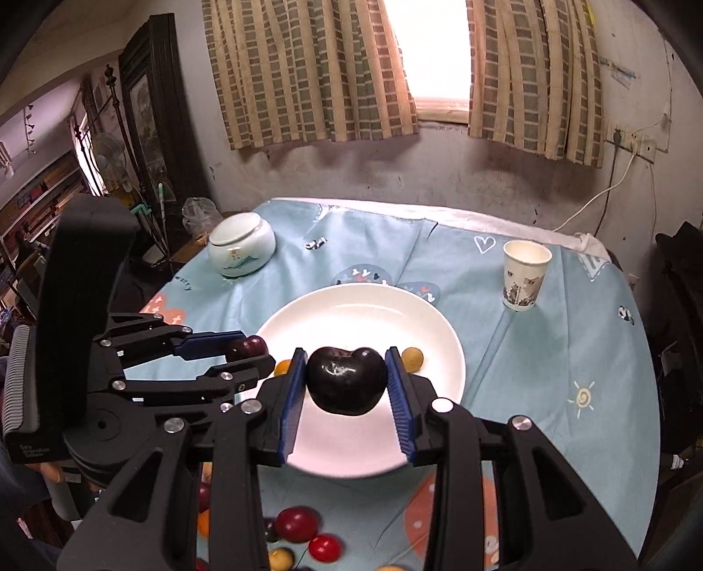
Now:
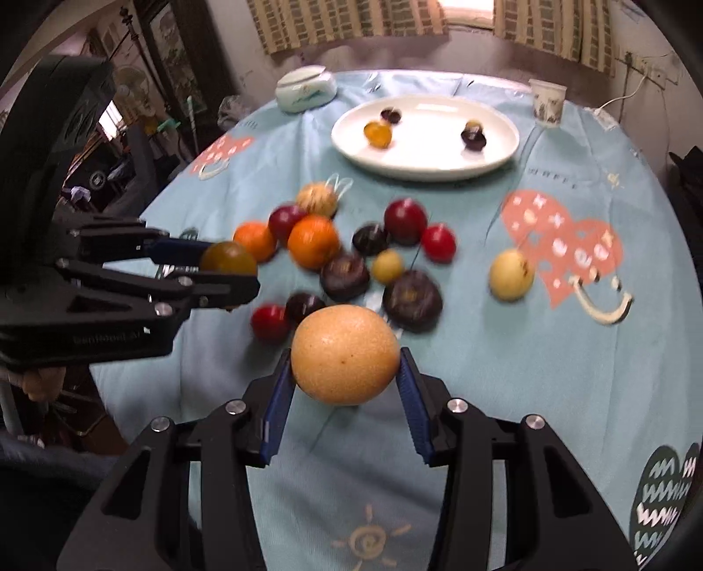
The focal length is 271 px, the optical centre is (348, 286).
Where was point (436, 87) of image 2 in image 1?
[389, 242]
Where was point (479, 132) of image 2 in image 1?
hidden
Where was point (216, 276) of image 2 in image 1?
moved
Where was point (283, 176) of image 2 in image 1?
hidden
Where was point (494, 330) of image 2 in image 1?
out of view
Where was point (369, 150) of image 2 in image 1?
hidden
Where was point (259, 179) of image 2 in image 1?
hidden
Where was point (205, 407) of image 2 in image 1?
out of view
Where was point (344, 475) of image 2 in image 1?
out of view
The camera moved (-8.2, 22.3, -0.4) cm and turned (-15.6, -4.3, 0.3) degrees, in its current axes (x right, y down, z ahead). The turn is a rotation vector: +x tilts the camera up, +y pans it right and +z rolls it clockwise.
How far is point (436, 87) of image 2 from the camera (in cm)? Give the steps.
Match in image 1: (389, 242)
Lens distortion: too large to triangulate
Depth ~ 44.2 cm
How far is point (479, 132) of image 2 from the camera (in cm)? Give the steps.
Match in image 1: hidden, so can't triangulate
Depth ~ 27.2 cm
